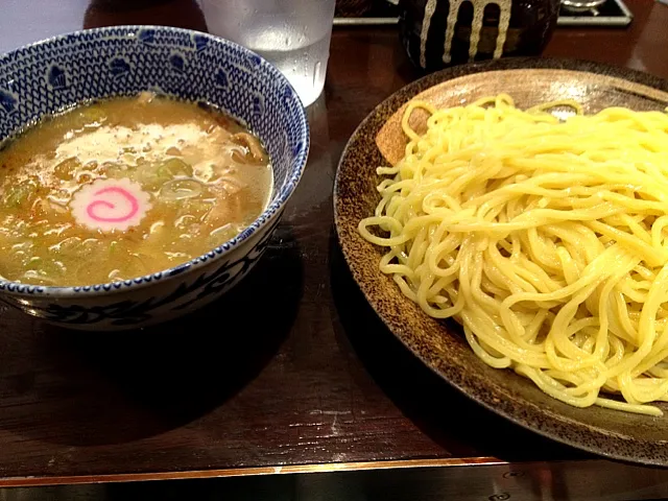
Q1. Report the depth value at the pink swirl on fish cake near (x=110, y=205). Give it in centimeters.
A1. The depth is 46.7 centimeters.

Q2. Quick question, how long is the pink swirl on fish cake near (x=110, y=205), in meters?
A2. close to 0.041 meters

